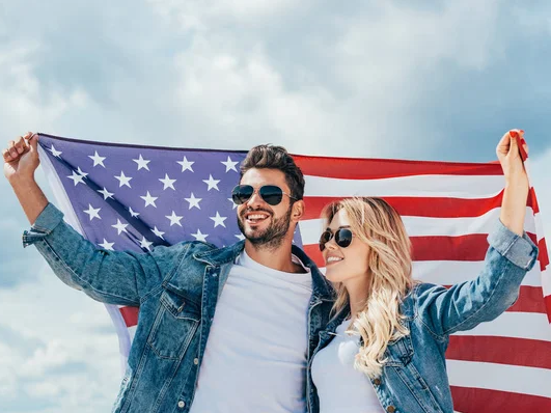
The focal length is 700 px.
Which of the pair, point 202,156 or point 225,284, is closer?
point 225,284

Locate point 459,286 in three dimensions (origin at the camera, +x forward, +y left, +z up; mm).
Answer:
(5468, -1423, -623)

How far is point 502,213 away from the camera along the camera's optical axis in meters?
5.38

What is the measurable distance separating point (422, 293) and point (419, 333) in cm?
36

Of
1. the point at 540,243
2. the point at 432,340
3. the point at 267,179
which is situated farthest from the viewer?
the point at 540,243

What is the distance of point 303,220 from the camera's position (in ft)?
28.9

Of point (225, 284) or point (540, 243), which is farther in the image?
point (540, 243)

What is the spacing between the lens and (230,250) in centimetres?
687

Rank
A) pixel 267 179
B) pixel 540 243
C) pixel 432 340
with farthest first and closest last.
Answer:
pixel 540 243 > pixel 267 179 > pixel 432 340

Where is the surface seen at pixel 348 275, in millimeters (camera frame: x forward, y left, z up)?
(6304, -650, -618)

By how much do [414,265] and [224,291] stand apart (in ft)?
9.34

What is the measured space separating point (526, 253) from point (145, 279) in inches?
134

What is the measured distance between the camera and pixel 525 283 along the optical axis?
8.35 m

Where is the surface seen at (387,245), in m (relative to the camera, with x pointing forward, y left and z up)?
(6.25, -0.99, -0.35)

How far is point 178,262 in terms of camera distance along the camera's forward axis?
6795 mm

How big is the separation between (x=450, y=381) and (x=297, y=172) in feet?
10.1

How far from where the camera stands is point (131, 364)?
6.35 meters

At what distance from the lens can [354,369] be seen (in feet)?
18.5

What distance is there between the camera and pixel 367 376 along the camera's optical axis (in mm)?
5567

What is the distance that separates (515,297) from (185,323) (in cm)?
287

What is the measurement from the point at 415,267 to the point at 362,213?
2437 mm

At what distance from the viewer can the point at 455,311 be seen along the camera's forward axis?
5.40m

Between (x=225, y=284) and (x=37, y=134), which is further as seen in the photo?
(x=37, y=134)
